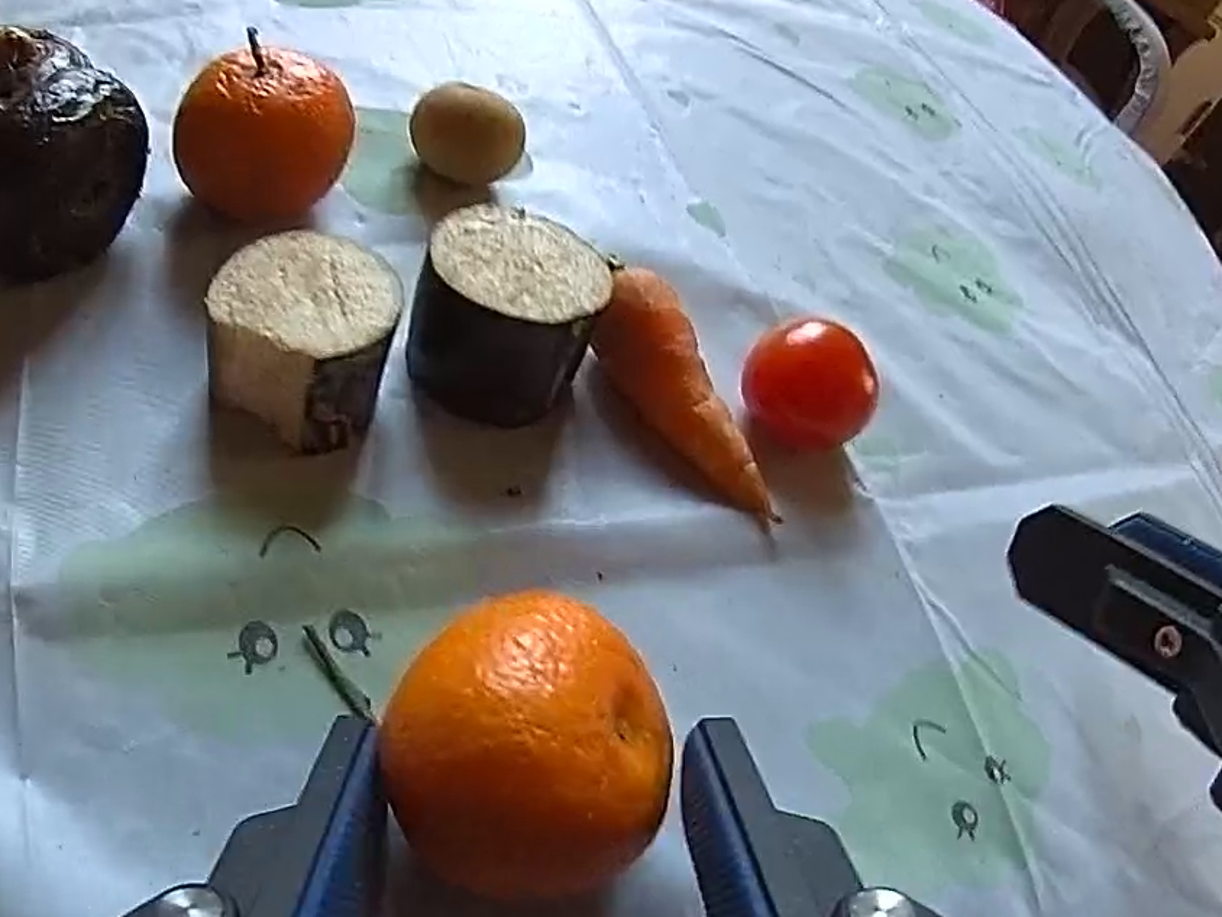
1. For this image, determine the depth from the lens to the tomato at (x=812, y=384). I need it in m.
0.174 m
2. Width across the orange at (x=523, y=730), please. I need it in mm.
37 mm
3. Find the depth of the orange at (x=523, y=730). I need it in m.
0.100 m
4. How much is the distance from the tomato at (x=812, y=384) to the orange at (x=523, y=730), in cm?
10.6 cm
